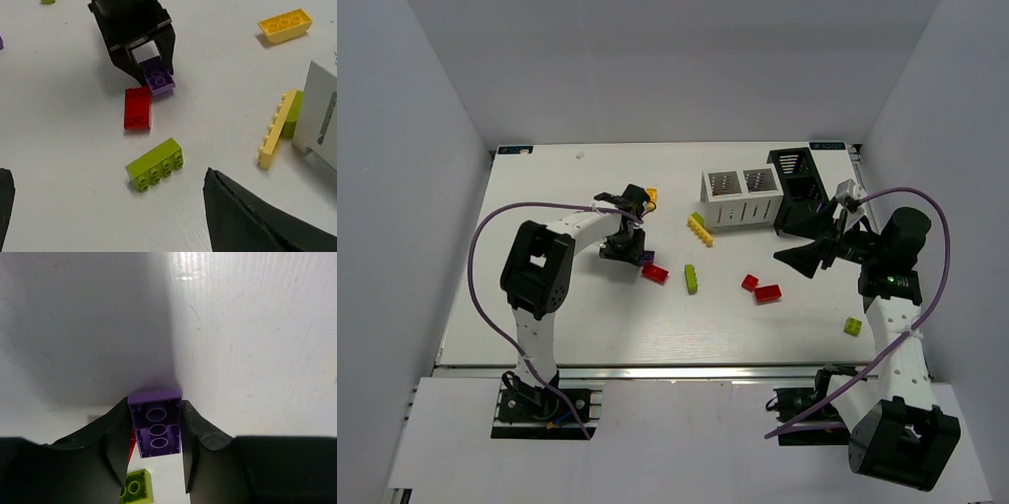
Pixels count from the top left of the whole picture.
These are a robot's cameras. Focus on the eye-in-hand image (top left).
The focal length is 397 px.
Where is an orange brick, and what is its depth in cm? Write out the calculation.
Location: (284, 24)
Opposite edges: (263, 34), (311, 18)
Apparent span = sqrt((311 - 263)^2 + (34 - 18)^2) = 51 px
True span: about 7.1 cm
Depth = focal length * true span / apparent span = 397 * 7.1 / 51 = 55.3 cm
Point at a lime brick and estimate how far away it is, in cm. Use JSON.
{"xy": [156, 163], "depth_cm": 43.5}
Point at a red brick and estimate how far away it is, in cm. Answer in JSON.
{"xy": [138, 108], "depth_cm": 50.3}
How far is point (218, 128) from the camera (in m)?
0.482
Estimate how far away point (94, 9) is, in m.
0.500
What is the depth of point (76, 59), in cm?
61.3
